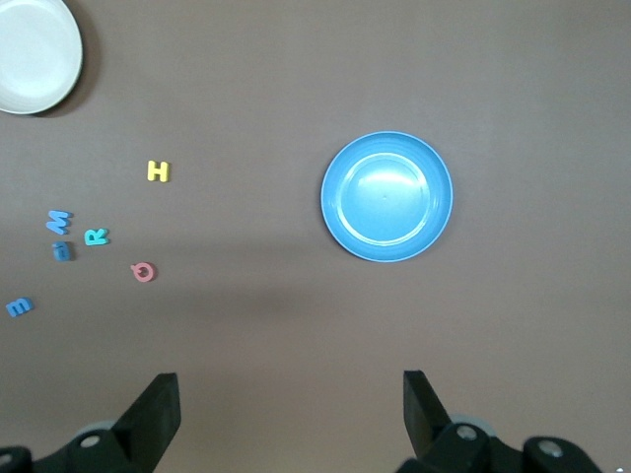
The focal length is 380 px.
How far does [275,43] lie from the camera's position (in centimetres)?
58.1

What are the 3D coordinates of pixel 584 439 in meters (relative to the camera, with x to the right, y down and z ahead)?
(0.441, 0.335, 0.626)

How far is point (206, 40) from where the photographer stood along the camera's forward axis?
58.5cm

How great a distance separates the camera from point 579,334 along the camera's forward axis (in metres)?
0.608

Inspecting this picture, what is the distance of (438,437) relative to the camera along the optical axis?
4.30 inches

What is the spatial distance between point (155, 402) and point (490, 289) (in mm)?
583

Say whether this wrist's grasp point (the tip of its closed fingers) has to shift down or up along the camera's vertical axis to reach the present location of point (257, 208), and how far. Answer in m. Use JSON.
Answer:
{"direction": "up", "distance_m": 0.107}

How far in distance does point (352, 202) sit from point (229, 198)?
196 millimetres

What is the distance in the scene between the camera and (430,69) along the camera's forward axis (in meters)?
0.574

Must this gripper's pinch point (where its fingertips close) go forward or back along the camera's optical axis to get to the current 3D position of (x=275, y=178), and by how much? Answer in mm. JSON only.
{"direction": "forward", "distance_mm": 440}

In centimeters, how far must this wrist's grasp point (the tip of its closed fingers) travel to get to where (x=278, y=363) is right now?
49.9

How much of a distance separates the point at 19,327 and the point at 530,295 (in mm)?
860

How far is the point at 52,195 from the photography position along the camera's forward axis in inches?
24.54

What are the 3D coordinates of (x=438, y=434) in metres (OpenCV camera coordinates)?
(0.036, 0.058, 0.112)

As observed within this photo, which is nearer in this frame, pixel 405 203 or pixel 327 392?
pixel 405 203

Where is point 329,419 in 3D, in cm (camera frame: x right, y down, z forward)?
(2.1, 30.7, 64.3)

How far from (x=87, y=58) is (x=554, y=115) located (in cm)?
73.0

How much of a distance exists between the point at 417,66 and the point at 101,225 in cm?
56.4

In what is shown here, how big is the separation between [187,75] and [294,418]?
0.587m

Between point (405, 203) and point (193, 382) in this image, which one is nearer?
point (405, 203)

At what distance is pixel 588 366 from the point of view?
613 millimetres

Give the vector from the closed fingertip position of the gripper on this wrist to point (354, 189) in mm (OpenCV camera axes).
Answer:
(68, -135, 431)

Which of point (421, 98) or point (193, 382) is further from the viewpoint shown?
point (193, 382)

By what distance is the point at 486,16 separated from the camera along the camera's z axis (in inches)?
22.12

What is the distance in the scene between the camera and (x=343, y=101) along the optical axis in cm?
58.6
